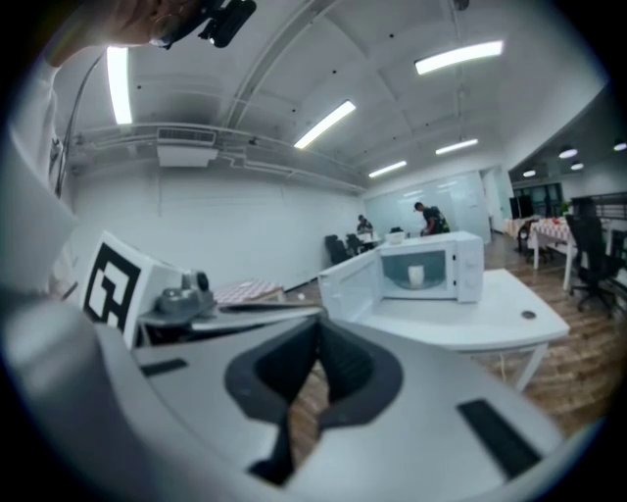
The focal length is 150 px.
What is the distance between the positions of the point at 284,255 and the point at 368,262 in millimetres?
3006

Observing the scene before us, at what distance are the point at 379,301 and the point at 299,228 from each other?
10.891ft

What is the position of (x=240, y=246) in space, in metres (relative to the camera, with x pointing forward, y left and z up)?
(2.788, 1.537, -0.005)

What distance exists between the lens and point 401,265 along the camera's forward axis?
792 mm

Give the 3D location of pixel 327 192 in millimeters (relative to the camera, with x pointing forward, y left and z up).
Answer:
(4702, -364, 1772)

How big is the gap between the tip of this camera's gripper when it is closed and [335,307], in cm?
33.5

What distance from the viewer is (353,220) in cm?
542.0

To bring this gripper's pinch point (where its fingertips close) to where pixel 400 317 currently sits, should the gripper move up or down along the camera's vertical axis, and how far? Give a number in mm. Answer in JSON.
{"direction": "down", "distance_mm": 218}

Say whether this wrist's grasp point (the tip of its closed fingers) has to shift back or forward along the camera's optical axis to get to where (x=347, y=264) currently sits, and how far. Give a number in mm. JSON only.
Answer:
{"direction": "forward", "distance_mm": 363}

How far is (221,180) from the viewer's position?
264.0 centimetres

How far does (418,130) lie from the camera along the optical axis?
3.228m

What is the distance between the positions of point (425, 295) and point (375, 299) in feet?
0.732

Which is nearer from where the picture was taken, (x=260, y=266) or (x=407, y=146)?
(x=260, y=266)

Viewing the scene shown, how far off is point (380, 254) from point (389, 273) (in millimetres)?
231

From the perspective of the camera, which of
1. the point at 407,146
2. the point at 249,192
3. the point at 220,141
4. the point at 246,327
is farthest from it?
the point at 407,146

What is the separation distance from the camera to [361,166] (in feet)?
17.044

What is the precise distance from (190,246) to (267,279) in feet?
5.482

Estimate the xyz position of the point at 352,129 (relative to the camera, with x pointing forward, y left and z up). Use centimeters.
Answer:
(323.8, -93.2, 305.9)

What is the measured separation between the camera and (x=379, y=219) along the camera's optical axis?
18.687ft

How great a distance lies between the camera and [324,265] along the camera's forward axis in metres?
4.223

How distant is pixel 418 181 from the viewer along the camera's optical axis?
4.414 meters

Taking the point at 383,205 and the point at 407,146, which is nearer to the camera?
the point at 407,146

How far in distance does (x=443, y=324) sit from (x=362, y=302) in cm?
29.7

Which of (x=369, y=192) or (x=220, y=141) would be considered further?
(x=369, y=192)

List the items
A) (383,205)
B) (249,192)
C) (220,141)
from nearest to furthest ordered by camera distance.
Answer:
(220,141), (249,192), (383,205)

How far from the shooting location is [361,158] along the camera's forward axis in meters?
4.740

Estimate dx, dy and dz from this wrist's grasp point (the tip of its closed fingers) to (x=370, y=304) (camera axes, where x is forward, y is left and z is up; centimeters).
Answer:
(45.8, -22.9, -18.6)
